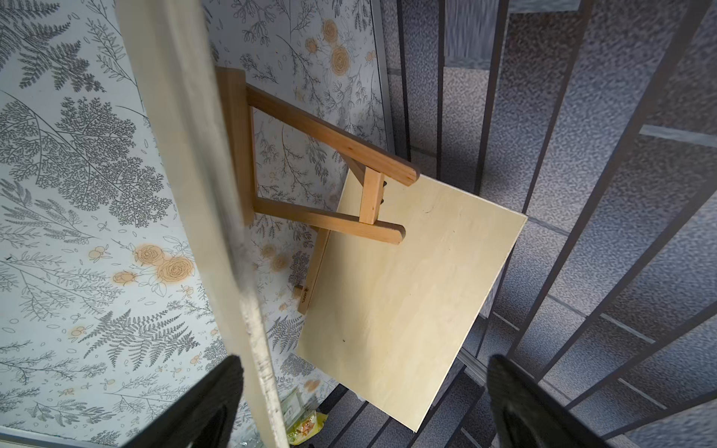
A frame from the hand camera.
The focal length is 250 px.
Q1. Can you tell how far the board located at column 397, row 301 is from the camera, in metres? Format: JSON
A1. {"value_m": 0.470}

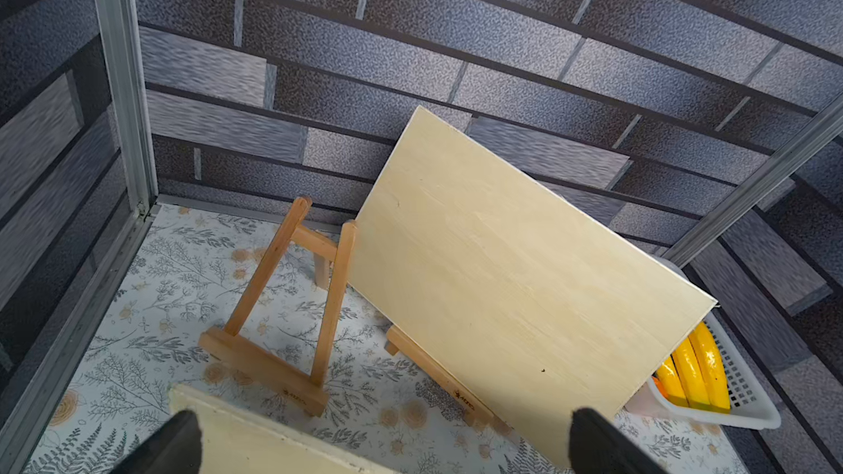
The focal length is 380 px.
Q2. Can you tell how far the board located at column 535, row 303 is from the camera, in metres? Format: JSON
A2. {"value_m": 0.533}

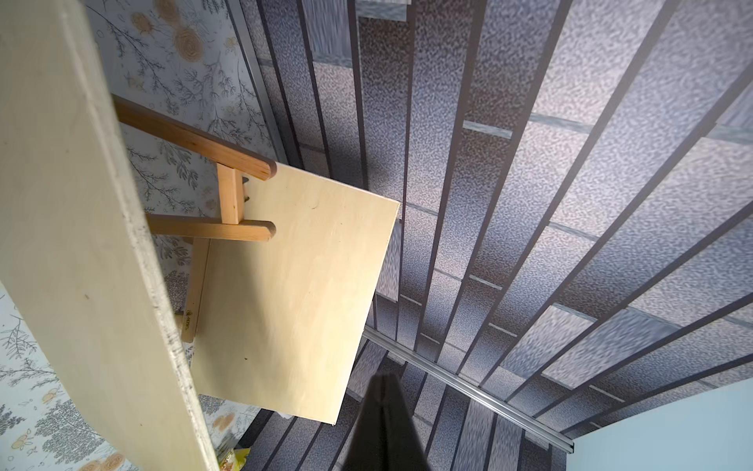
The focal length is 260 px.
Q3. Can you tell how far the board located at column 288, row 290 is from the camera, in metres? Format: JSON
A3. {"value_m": 0.478}

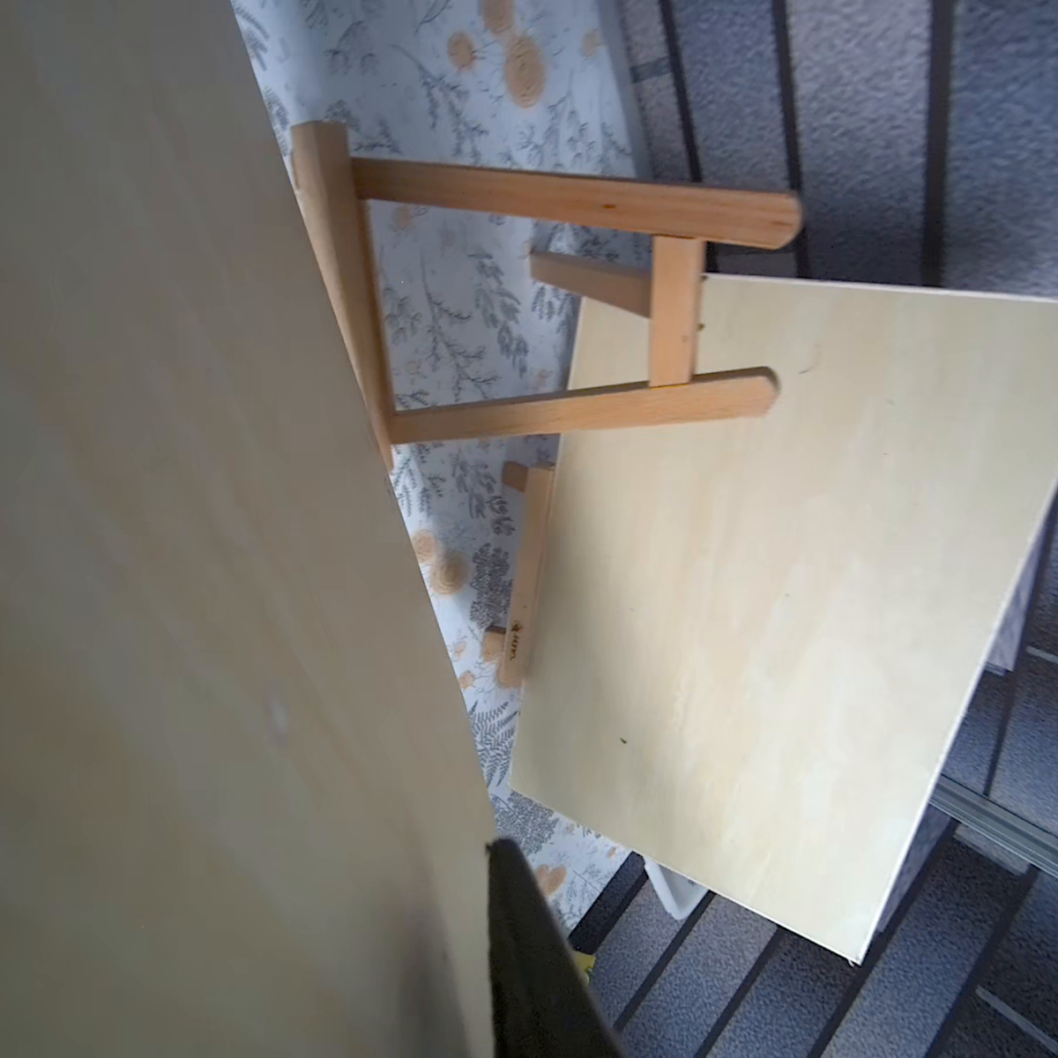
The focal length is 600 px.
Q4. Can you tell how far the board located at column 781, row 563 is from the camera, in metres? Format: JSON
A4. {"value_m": 0.419}

